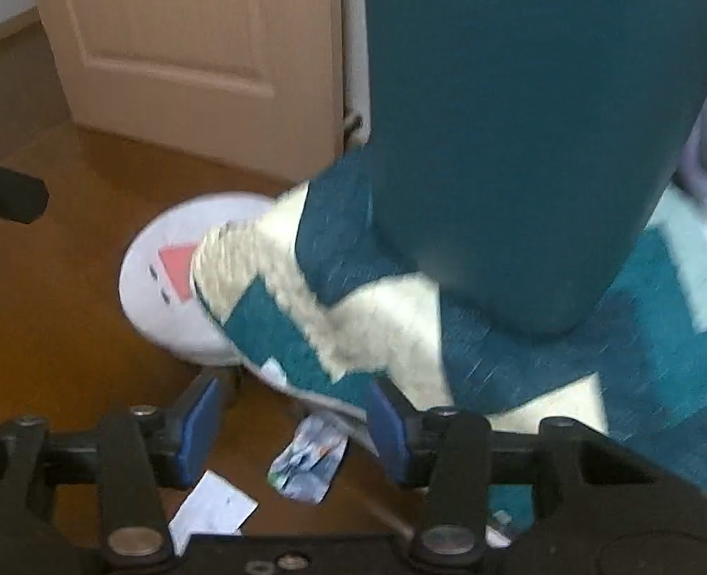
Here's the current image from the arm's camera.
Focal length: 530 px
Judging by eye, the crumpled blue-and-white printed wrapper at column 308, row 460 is 63.6 cm from the camera.
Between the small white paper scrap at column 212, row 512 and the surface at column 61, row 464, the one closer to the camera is the surface at column 61, row 464.
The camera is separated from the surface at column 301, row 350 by 51.3 cm.
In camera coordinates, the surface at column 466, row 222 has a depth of 33.4 cm.
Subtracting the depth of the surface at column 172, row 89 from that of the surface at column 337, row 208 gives -55.3 cm.
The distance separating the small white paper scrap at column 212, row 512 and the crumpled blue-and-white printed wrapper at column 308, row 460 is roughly 16.8 cm.
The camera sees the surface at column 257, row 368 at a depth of 55.4 cm.
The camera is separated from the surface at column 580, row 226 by 27.8 cm.
